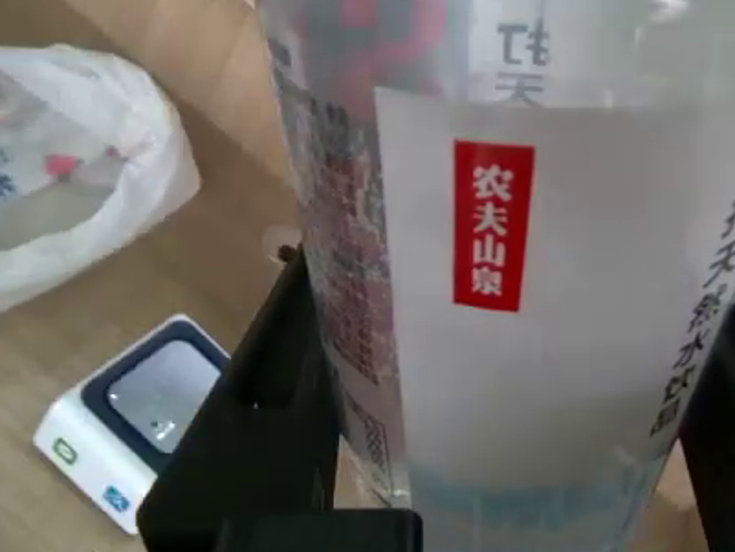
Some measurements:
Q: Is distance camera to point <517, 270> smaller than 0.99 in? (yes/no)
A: no
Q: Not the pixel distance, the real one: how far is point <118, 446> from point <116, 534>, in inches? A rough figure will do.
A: Roughly 3 in.
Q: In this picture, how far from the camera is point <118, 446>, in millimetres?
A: It's roughly 420 mm from the lens.
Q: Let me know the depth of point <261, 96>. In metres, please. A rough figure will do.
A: It's 0.67 m away.
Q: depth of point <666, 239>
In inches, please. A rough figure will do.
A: Maybe 2 in.
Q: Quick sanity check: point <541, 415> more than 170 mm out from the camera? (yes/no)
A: no
